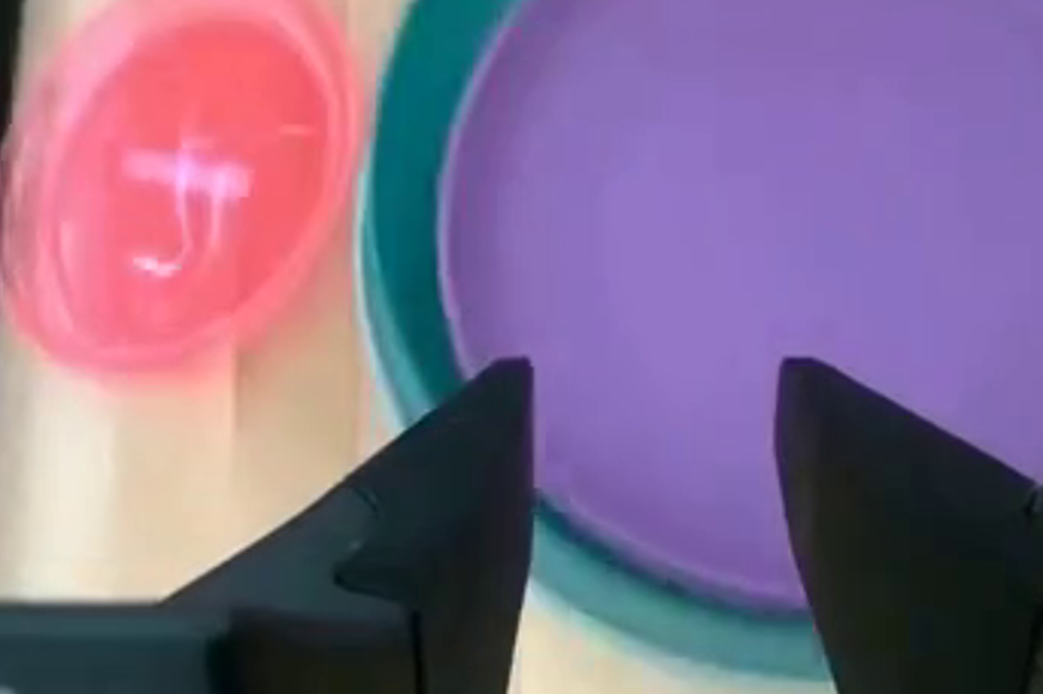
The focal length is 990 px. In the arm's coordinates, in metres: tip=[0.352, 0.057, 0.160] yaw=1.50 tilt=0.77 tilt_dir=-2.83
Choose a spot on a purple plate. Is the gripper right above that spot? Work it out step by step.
Purple plate: pixel (877, 122)
Spot straight below the gripper: (833, 524)
Error right in the picture ≈ 0.023 m
Error up in the picture ≈ 0.101 m
Picture right, in the arm's axes = (cos(yaw), sin(yaw)) = (cos(1.50), sin(1.50)) = (0.071, 0.997)
Picture up, in the arm's axes = (-sin(yaw), cos(yaw)) = (-0.997, 0.071)
Move = error right × picture right + error up × picture up = 0.023 × (0.071, 0.997) + 0.101 × (-0.997, 0.071) = (-0.099, 0.030) m
New position = tip + move = (0.352, 0.057) + (-0.099, 0.030) = (0.253, 0.087) m
Length of the move = √((-0.099)² + 0.030²) = 0.103 m
Lined up (within 0.02 m)? 0.103 ≥ 0.02, so no
